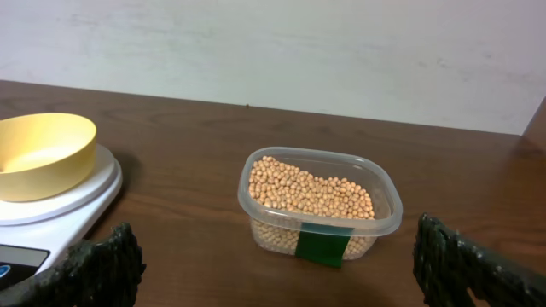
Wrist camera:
distance from fingertips to the pale yellow bowl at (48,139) in centimetres?
35.0
In this wrist-cam shot, is the scale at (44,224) on the left or the right side of the fingers?
left
Camera-to-scale range in centimetres?
26.5
